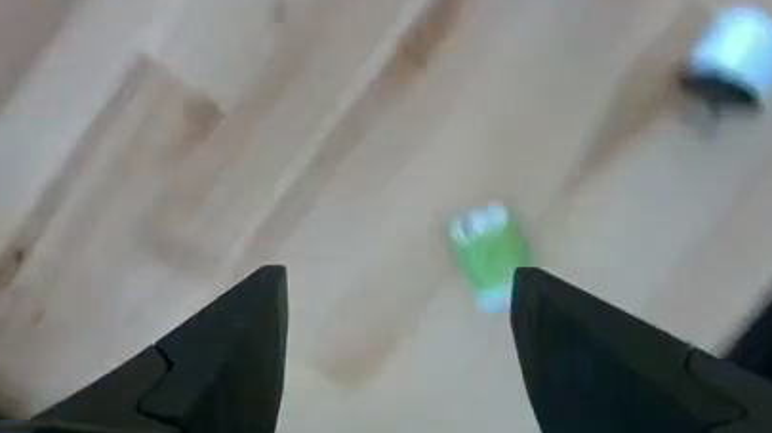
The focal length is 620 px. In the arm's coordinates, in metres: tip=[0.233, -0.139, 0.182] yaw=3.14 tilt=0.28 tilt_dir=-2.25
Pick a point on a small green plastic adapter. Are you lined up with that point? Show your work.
Small green plastic adapter: pixel (487, 248)
Going straight down, the gripper lands at: (292, 180)
Offset right in the picture ≈ 0.088 m
Offset up in the picture ≈ -0.033 m
Picture right, in the arm's axes = (cos(yaw), sin(yaw)) = (cos(3.14), sin(3.14)) = (-1.000, 0.002)
Picture up, in the arm's axes = (-sin(yaw), cos(yaw)) = (-0.002, -1.000)
Move = offset right * picture right + offset up * picture up = 0.088 * (-1.000, 0.002) + (-0.033) * (-0.002, -1.000) = (-0.088, 0.033) m
Goal = tip + move = (0.233, -0.139) + (-0.088, 0.033) = (0.145, -0.106) m
Distance to move = sqrt((-0.088)^2 + 0.033^2) = 0.094 m
Lined up (within 0.02 m)? 0.094 >= 0.02, so no
